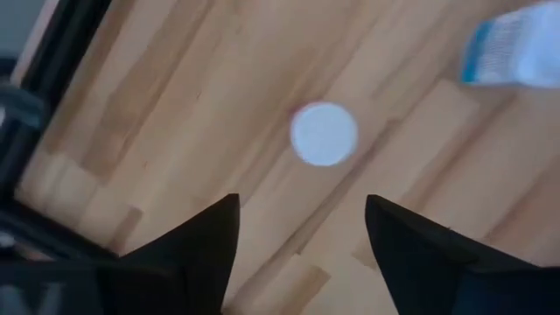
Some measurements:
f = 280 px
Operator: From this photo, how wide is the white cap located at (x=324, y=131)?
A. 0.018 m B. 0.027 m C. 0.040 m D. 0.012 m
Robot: C
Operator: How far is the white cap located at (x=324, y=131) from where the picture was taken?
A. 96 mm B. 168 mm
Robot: B
